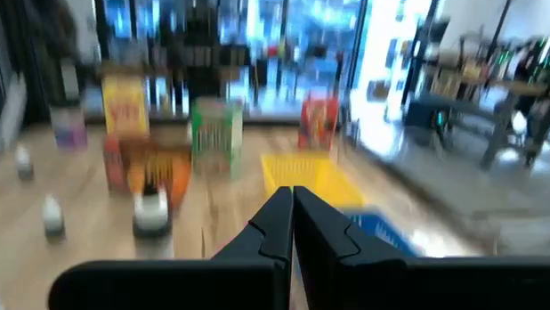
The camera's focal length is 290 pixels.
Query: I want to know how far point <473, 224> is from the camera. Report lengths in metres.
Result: 0.407 metres
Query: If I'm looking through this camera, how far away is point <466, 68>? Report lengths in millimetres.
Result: 3118 millimetres
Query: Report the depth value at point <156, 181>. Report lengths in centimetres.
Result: 34.7 centimetres
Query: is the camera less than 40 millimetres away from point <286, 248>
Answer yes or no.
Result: No
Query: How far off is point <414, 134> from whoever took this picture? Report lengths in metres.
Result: 3.339 metres
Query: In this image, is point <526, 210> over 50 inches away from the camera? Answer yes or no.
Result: Yes
